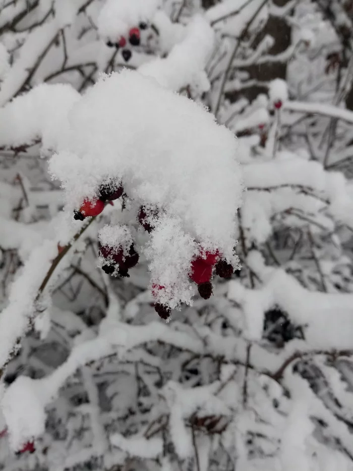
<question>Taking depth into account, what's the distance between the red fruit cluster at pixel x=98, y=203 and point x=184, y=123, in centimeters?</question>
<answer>~5.1 centimeters</answer>
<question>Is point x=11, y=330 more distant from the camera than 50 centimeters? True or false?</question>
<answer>false</answer>
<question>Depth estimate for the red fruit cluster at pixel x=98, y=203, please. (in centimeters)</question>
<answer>~19.9 centimeters</answer>
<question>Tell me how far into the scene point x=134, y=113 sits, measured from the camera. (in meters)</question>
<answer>~0.207 meters</answer>
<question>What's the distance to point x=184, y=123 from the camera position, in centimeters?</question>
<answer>~20.7 centimeters</answer>
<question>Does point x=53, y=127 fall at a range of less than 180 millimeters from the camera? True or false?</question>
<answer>false</answer>
